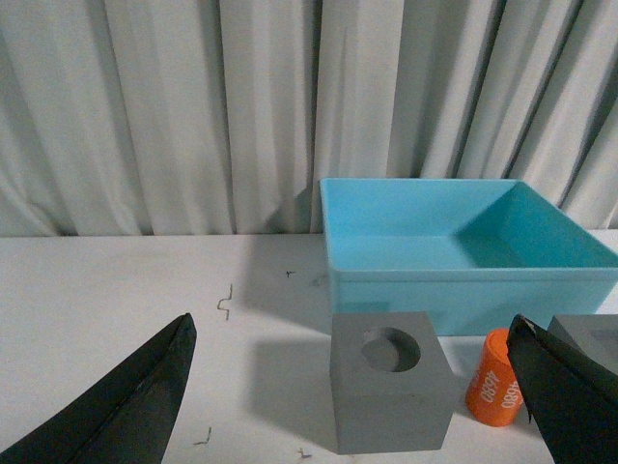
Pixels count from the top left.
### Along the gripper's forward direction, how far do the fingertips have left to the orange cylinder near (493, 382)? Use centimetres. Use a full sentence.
The along-axis distance from the fingertips to the orange cylinder near (493, 382) works out to 14.3 centimetres.

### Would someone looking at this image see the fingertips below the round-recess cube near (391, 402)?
No.

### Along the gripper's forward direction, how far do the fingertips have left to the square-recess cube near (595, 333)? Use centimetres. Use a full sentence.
The along-axis distance from the fingertips to the square-recess cube near (595, 333) works out to 16.6 centimetres.

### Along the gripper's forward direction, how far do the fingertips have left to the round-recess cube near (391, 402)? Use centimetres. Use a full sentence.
The along-axis distance from the fingertips to the round-recess cube near (391, 402) works out to 11.3 centimetres.

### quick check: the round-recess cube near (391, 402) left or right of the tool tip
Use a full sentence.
Relative to the gripper, the round-recess cube near (391, 402) is on the right.

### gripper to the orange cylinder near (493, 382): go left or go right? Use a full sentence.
The orange cylinder near (493, 382) lies to the gripper's right.

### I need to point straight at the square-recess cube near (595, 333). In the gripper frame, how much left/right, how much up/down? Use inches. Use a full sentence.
In the gripper frame, pointing the fingers straight at the square-recess cube near (595, 333) calls for a shift of 9.4 inches right and 6.6 inches down.

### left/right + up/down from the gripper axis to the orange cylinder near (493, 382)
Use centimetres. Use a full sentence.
In the gripper's own frame, pointing the fingers straight at the orange cylinder near (493, 382) calls for a shift of 14.9 centimetres right and 20.0 centimetres down.

